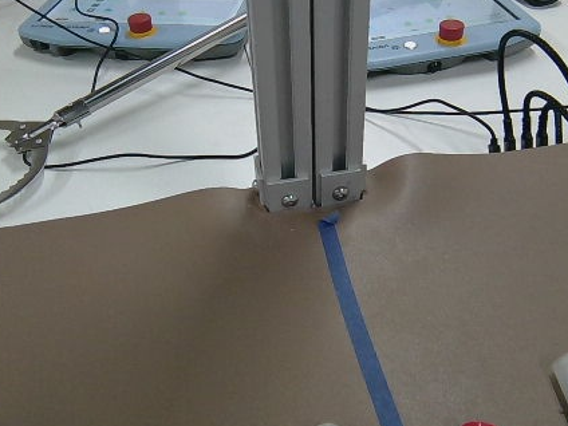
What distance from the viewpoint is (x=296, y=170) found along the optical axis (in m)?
0.372

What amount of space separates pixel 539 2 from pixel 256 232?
68.2cm

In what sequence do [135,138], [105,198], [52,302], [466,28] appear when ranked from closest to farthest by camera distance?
1. [52,302]
2. [105,198]
3. [135,138]
4. [466,28]

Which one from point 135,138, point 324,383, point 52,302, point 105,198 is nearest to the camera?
point 324,383

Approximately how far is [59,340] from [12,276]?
0.062 metres

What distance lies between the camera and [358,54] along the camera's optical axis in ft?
1.085

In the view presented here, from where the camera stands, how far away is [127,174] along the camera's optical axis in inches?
24.10

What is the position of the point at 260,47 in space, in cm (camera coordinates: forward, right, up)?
(32.3, -1.2, 8.6)

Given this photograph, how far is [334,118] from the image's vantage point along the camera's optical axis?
0.359m

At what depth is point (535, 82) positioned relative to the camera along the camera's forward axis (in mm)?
708

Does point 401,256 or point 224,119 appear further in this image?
point 224,119

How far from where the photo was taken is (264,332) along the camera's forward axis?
32.3 cm

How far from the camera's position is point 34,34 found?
0.784 m

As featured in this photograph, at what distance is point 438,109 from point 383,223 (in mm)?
334

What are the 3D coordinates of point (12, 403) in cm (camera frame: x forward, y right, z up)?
(30.0, -13.0, -9.1)

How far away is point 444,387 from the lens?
293 mm

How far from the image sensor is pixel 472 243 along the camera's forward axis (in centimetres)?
36.5

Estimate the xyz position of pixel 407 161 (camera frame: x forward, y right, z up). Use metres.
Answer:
(0.415, 0.084, 0.035)

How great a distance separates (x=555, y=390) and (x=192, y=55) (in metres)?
0.547

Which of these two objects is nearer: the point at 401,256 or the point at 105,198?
the point at 401,256

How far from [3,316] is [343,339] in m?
0.185

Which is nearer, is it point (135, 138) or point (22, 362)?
point (22, 362)

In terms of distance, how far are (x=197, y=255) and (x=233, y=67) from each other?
1.452ft
